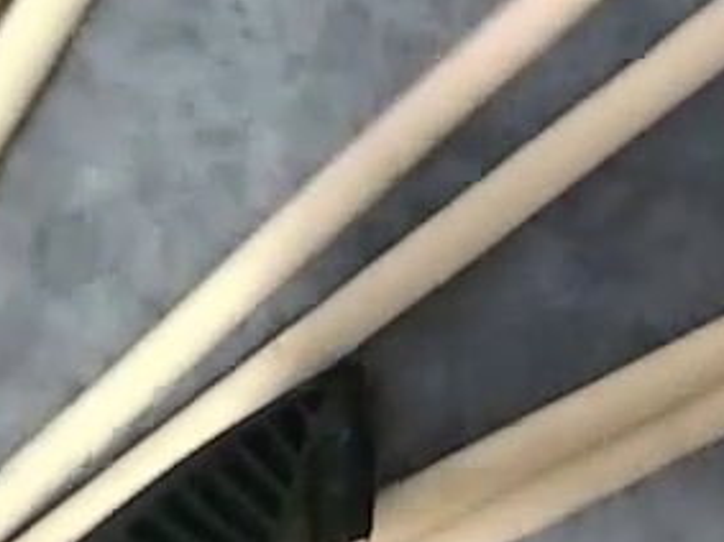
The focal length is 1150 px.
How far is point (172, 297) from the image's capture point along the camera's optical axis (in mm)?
124

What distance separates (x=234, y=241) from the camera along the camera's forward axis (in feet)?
0.40

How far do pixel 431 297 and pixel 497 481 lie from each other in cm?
2.1

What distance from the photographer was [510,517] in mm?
123

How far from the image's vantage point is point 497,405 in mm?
121

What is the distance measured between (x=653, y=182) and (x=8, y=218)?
0.07m

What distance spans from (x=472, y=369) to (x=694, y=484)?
1.03 inches

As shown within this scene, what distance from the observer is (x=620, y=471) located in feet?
0.40

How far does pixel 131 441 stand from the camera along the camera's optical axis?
0.425 feet

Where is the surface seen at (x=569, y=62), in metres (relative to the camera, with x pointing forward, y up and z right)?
(0.112, 0.021, 0.020)

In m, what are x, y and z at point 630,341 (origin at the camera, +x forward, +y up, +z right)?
(0.117, -0.007, 0.028)

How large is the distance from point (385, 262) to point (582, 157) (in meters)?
0.02

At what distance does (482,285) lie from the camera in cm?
11.8

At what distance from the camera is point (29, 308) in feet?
0.42

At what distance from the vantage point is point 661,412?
118 millimetres

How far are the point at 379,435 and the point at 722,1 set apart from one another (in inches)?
2.24

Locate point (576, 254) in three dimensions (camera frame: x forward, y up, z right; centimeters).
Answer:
(11.6, 0.2, 2.2)

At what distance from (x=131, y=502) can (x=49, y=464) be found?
30 millimetres
